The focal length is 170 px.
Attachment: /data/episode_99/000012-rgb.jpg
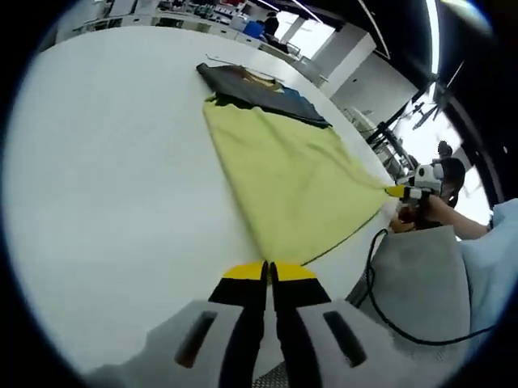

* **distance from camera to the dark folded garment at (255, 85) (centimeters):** 34
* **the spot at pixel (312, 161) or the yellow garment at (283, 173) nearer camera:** yellow garment at (283, 173)
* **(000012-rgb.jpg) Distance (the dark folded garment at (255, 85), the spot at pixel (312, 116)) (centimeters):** 16
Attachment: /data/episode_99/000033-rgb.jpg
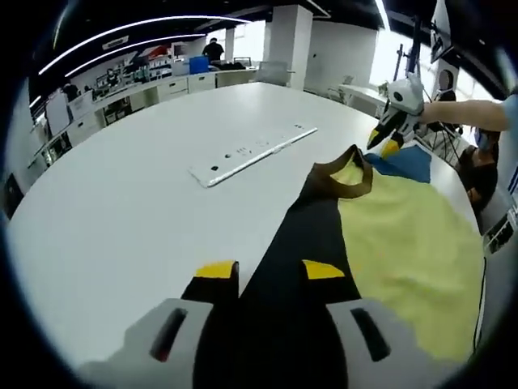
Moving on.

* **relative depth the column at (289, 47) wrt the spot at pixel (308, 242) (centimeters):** 281
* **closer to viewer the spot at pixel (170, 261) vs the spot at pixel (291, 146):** spot at pixel (170, 261)
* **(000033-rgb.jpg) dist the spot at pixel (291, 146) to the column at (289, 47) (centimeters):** 425
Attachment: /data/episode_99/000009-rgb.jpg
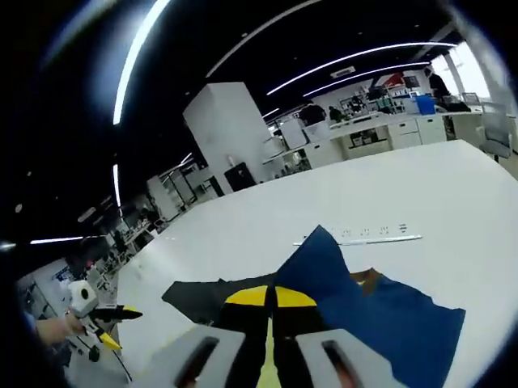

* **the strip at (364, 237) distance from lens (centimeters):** 31
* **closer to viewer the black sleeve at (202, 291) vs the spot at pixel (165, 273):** black sleeve at (202, 291)
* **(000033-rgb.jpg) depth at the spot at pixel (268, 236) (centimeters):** 16
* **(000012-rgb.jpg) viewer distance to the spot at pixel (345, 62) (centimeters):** 302
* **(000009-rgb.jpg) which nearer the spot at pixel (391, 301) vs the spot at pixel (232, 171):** spot at pixel (391, 301)
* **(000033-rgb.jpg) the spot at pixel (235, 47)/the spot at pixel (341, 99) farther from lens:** spot at pixel (235, 47)
